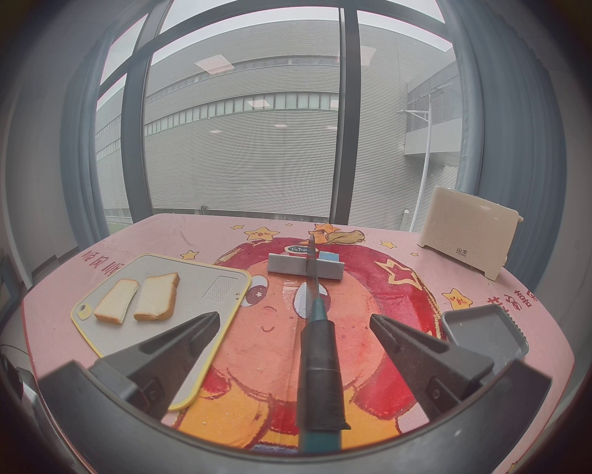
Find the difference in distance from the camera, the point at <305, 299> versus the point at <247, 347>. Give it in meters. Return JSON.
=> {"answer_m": 0.063}
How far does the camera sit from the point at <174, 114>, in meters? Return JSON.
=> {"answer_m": 0.729}
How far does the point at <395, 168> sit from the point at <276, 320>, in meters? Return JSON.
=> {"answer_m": 0.865}
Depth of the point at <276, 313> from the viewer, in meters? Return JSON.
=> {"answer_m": 0.176}
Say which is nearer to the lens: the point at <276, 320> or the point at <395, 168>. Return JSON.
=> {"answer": "point at <276, 320>"}
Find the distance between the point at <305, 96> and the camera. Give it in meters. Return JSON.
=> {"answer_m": 0.654}
